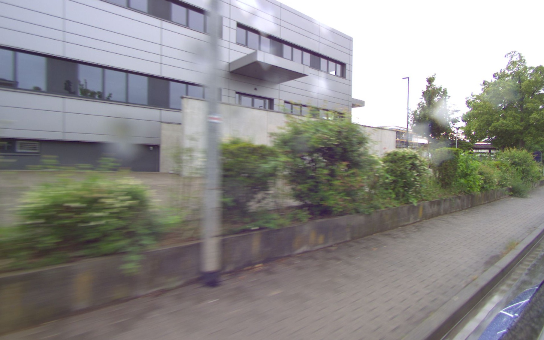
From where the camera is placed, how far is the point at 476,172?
9.63m

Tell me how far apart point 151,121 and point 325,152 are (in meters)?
12.0

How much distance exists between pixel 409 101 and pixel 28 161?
17.2 meters

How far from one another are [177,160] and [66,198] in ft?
4.10

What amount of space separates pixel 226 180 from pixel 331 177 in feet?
5.83

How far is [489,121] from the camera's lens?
1128 inches

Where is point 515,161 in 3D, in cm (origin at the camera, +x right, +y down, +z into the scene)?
(1281, -43, 1575)

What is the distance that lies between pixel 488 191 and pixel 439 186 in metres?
4.16

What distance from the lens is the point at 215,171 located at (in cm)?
376

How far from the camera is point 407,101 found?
15.0 m

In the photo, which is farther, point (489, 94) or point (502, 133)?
point (502, 133)

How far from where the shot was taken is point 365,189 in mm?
5919

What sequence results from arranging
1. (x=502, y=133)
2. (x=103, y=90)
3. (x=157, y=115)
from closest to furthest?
(x=103, y=90), (x=157, y=115), (x=502, y=133)

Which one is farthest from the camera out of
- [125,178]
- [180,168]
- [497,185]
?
[497,185]

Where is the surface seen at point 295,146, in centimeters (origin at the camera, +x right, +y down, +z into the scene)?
(38, -37, 485)

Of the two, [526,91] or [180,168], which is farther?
[526,91]

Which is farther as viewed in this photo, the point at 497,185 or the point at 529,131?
the point at 529,131

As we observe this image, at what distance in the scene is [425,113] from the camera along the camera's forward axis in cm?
1457

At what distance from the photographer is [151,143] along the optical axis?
14.6m

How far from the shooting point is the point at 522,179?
1387 centimetres

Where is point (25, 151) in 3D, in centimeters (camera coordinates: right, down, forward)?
(-986, -69, 1185)

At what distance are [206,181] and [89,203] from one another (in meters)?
1.09

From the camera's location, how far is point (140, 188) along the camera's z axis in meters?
3.07
